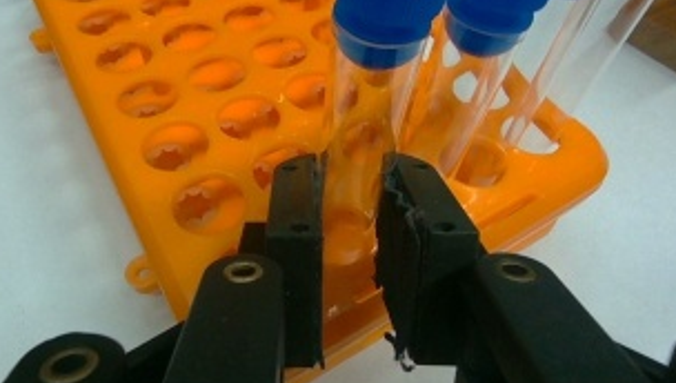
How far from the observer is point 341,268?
0.316 feet

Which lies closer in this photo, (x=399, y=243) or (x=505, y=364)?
(x=505, y=364)

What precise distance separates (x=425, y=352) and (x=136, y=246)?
0.118m

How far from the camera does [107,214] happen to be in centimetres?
17.1

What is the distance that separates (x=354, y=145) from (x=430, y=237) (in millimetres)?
18

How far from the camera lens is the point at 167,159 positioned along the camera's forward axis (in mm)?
133

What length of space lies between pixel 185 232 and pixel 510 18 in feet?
0.275

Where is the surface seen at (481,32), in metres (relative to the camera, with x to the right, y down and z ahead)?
(0.021, -0.023, 0.071)

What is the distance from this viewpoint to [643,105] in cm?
22.6

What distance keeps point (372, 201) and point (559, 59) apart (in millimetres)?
54

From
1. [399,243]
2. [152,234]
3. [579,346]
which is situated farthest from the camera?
[152,234]

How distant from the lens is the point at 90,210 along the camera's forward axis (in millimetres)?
172

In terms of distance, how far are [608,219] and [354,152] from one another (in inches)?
5.79

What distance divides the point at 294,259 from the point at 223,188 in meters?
0.055

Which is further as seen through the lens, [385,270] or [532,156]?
[532,156]

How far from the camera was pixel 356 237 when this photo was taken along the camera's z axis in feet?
0.318

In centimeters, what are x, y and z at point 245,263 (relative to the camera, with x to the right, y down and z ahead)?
(-1.4, 1.1, 7.3)

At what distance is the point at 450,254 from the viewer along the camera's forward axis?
0.252 ft

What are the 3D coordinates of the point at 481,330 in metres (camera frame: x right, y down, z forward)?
(0.021, 0.020, 0.072)

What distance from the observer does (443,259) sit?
0.253ft

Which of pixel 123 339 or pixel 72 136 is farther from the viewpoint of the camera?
pixel 72 136

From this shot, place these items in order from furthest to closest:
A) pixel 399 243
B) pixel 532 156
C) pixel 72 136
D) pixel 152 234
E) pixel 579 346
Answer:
1. pixel 72 136
2. pixel 532 156
3. pixel 152 234
4. pixel 399 243
5. pixel 579 346

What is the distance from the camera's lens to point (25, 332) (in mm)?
144
